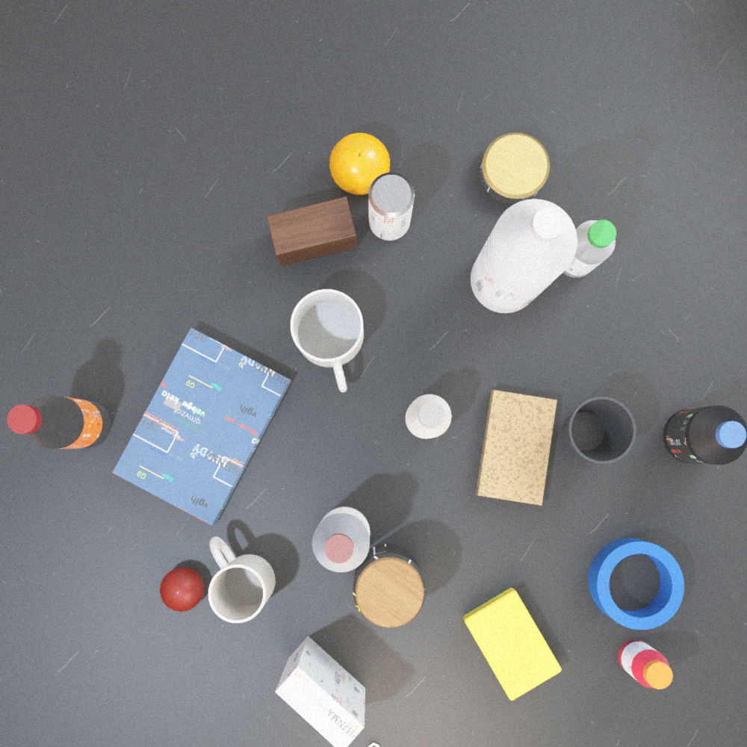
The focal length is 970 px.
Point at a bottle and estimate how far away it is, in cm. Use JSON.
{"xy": [523, 255], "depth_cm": 98.4}
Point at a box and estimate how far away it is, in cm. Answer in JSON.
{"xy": [323, 693], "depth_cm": 104.1}
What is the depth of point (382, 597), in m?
1.085
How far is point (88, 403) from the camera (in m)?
1.180
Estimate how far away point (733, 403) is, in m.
1.235
